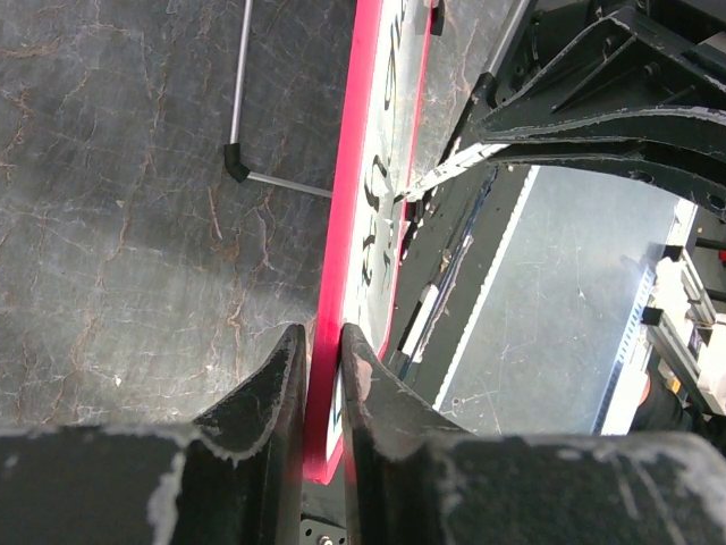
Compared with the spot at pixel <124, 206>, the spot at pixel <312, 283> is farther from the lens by 95 millimetres.
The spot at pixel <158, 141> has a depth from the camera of 288 millimetres.
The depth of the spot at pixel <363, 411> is 84 millimetres.
